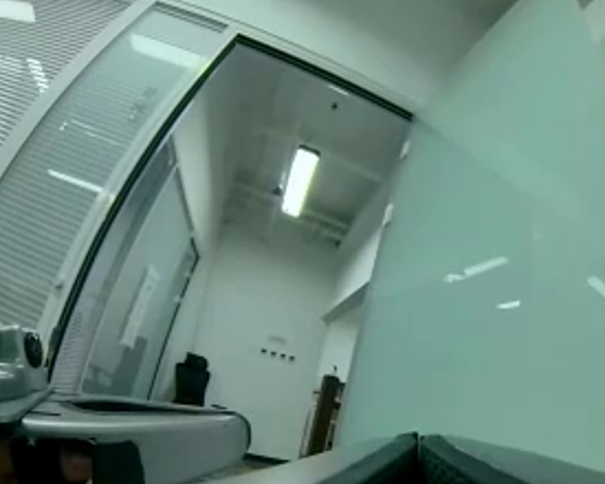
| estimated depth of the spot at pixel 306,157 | 2.98 metres |
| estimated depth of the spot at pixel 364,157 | 3.73 metres |
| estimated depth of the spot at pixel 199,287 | 4.69 metres |
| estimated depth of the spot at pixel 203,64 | 1.28 metres |
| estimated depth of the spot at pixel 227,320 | 4.65 metres |
